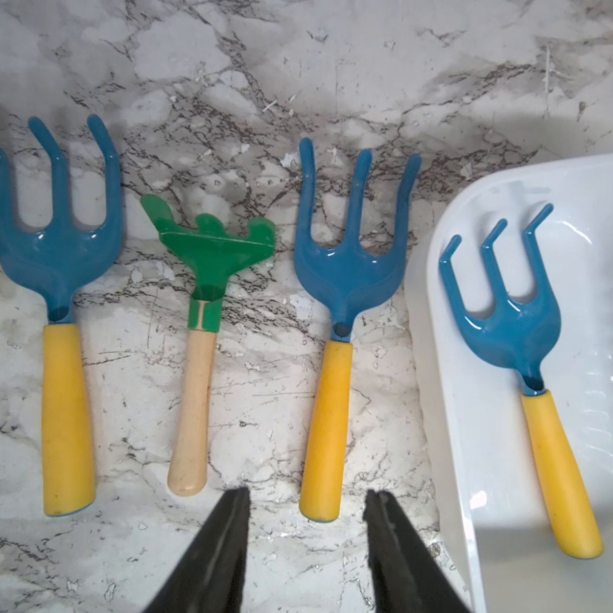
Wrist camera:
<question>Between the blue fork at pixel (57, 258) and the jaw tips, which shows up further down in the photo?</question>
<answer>The jaw tips.</answer>
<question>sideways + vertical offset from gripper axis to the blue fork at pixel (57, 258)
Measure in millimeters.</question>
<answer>Left: 148 millimeters and up: 21 millimeters.</answer>
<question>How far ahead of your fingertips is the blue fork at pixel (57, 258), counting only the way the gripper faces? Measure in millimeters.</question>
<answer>135 millimeters.</answer>
